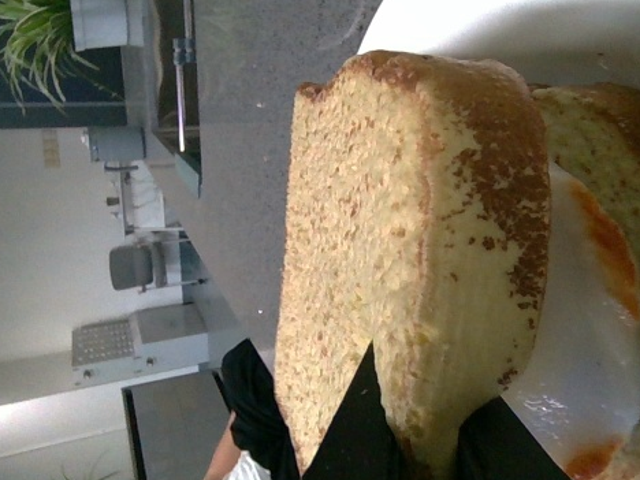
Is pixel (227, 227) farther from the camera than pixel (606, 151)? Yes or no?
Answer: Yes
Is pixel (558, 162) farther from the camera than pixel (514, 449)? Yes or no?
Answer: Yes
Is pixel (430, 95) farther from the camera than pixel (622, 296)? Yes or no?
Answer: No
